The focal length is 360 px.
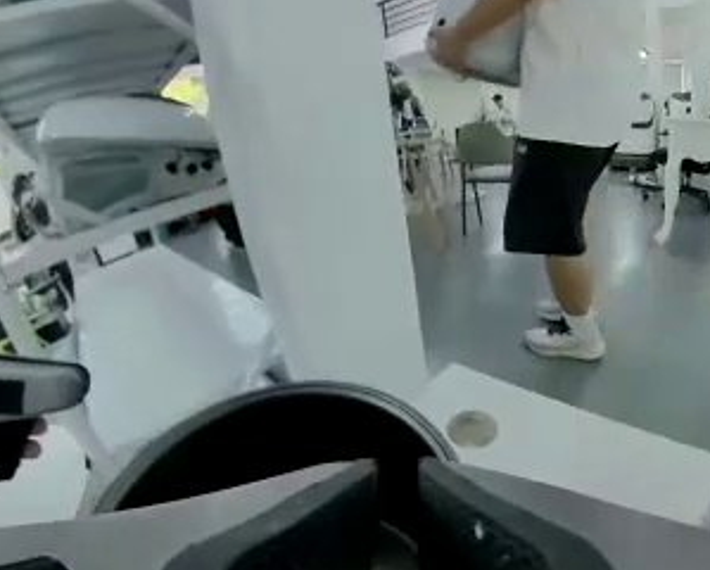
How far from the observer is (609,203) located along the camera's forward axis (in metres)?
2.62

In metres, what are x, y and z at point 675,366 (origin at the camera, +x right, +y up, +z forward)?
(1.169, -0.305, 0.993)

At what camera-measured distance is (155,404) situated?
78.7 cm

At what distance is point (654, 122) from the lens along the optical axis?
10.468ft

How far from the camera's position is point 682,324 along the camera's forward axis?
1.15 meters

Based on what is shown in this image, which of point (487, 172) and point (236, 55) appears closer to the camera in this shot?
point (236, 55)

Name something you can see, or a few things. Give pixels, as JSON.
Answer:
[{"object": "pot", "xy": [217, 457]}]

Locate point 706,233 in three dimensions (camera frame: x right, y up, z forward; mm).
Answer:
(2325, 356, 1716)

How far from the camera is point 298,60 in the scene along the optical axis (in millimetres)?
484

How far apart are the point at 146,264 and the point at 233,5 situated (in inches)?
73.06

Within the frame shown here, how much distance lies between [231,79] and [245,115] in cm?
6.7

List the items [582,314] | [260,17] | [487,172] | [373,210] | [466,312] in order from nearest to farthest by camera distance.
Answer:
[260,17]
[373,210]
[582,314]
[466,312]
[487,172]

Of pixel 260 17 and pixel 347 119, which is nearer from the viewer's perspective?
pixel 260 17

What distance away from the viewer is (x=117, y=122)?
57.7cm

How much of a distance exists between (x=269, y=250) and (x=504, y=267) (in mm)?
1715

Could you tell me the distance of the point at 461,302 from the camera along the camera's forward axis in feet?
5.73

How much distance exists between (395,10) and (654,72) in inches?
174.40

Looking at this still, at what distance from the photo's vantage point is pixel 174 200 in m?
0.66
